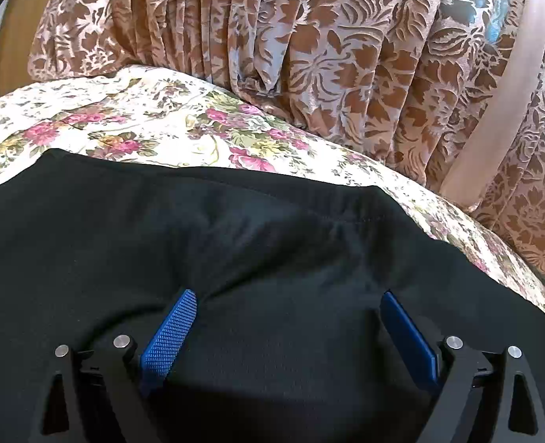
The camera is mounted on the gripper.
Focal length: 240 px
Estimate how far the black pants @ <249, 247> lies from the spot at pixel <409, 109> in the physical scene. (Unit: mm) Just the number.
459

For the black pants @ <249, 247> and the flowered bedspread @ <139, 120>, which is farther from the camera?
flowered bedspread

Could you tell me how far apart the flowered bedspread @ <139, 120> and the spot at pixel <279, 374> really are (mm)? Just the number.
324

For the spot at pixel <270, 119> and the spot at pixel <292, 281>, how much farther from the camera is the first (mm)? Just the number.
292

Distance from camera to the spot at pixel <334, 19>: does it exceed 200 mm? Answer yes or no.
Yes.

Estimate how far from the lens the spot at pixel <258, 337> is. (Unit: mm) Just the number.
108

farther from camera: the spot at pixel <409, 109> or the spot at pixel <279, 374>?
spot at pixel <409, 109>

